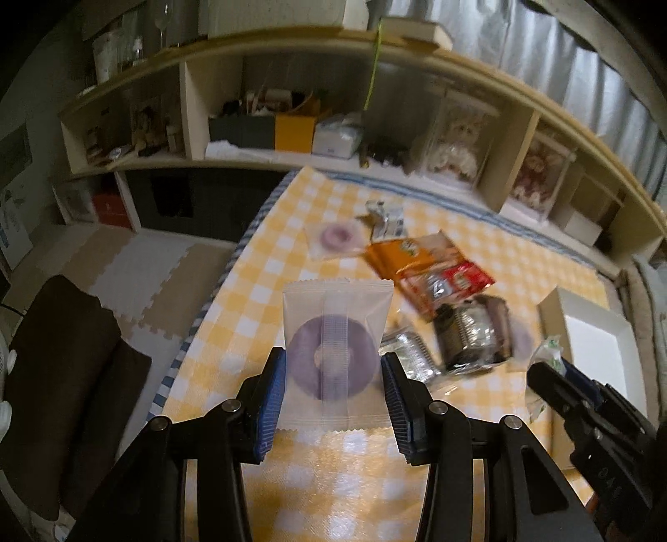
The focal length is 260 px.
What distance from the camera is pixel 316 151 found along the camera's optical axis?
49.6cm

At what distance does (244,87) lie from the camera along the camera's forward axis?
1.731 feet

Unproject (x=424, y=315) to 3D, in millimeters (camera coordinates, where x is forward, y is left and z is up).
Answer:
(292, -103, -33)

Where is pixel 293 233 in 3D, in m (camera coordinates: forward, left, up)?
(0.331, 0.052, 0.067)

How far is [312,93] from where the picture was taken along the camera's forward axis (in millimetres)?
519

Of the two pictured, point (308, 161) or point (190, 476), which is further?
point (308, 161)

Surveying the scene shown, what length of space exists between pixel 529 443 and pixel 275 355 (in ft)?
0.34

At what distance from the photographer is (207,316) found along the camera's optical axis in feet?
0.78

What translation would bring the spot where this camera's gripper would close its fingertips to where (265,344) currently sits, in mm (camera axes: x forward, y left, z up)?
(112, 65, -21)

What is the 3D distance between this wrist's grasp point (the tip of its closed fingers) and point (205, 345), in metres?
0.15

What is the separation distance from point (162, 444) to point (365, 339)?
0.09 metres

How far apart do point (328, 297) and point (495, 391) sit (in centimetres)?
26.0

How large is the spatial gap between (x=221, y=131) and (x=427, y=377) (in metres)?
0.59

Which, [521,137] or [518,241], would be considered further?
[518,241]

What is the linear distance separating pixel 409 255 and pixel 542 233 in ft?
1.38

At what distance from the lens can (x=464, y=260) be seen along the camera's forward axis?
1.096 feet

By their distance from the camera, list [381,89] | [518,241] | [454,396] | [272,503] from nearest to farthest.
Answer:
[272,503]
[454,396]
[518,241]
[381,89]

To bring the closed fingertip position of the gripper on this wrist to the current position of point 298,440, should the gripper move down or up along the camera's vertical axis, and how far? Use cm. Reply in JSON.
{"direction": "down", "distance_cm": 9.7}

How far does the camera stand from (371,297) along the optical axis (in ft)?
0.39

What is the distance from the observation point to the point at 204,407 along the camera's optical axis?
192 millimetres

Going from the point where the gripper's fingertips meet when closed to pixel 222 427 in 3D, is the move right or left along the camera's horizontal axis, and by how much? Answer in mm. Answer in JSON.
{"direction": "left", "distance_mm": 33}

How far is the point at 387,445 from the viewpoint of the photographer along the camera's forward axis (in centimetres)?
20.9

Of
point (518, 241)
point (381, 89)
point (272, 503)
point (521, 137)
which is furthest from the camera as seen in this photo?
point (381, 89)

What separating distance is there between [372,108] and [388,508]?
0.75m

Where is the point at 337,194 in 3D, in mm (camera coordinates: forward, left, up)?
(406, -5, 145)

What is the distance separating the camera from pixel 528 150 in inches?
16.27

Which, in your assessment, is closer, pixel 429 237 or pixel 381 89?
pixel 429 237
